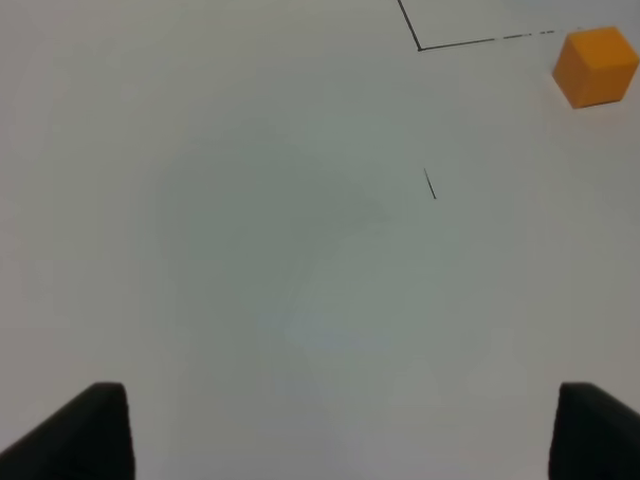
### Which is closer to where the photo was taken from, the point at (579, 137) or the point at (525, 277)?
the point at (525, 277)

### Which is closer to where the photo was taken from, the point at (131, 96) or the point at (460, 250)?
the point at (460, 250)

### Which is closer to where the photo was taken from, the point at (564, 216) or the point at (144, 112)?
the point at (564, 216)

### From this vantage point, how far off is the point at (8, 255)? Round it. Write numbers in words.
forty centimetres

